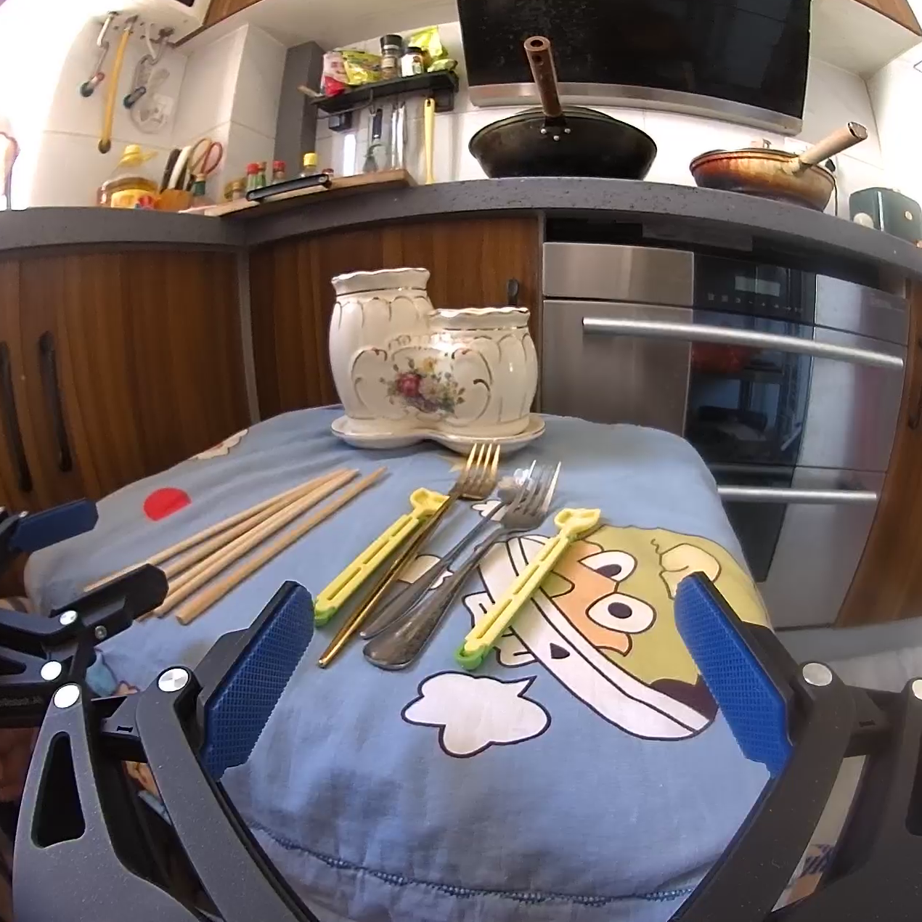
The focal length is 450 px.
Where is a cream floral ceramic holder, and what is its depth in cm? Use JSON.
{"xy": [415, 369], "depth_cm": 33.5}
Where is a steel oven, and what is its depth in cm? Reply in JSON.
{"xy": [770, 366], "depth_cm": 52.5}
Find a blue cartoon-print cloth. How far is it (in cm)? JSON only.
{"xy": [576, 779], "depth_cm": 10.1}
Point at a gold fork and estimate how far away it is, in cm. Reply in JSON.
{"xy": [476, 480], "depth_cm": 30.8}
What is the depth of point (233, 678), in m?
0.07
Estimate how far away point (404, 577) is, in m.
0.20
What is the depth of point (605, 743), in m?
0.11
